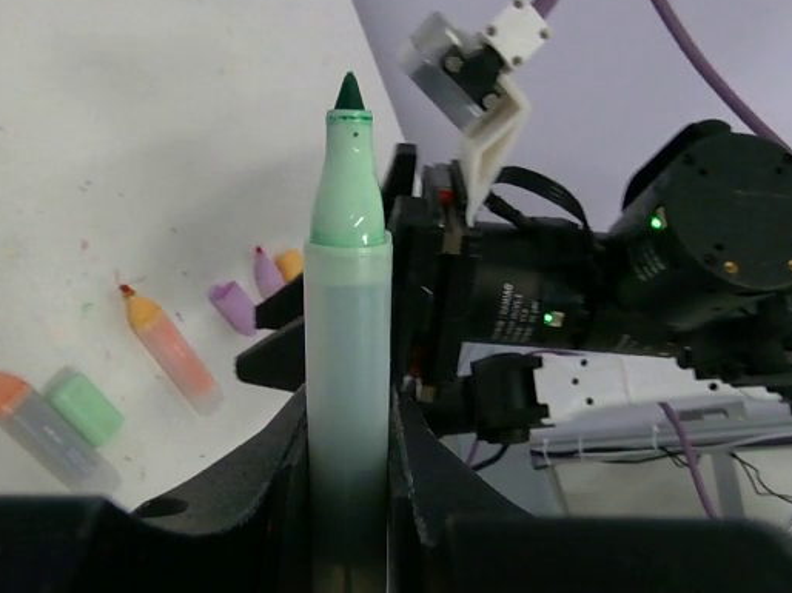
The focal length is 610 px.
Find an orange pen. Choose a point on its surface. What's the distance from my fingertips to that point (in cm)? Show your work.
Where the fingertips would meet: at (357, 397), depth: about 14.9 cm
Orange pen: at (153, 325), depth: about 38.7 cm
Ahead = object depth - fingertip depth = 38.7 - 14.9 = 23.8 cm
Right of the fingertips: about -14.1 cm
Down from the fingertips: about -1.8 cm
Total distance = sqrt(ahead^2 + right^2 + down^2) = sqrt(23.8^2 + (-14.1)^2 + (-1.8)^2) = 27.7 cm
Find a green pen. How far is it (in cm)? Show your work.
Location: (347, 248)
Edges: (307, 363), (389, 363)
Size in pixels = 389 - 307 = 82 px
True size: about 1.3 cm
Depth = focal length * true size / size in pixels = 610 * 1.3 / 82 = 9.7 cm
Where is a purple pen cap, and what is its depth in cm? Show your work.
Location: (227, 298)
Edges: (217, 285), (255, 327)
Size in pixels = sqrt((255 - 217)^2 + (327 - 285)^2) = 57 px
True size: about 4.1 cm
Depth = focal length * true size / size in pixels = 610 * 4.1 / 57 = 43.9 cm
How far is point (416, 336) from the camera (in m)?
0.254
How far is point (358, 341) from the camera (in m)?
0.095
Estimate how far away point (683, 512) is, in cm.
103.5
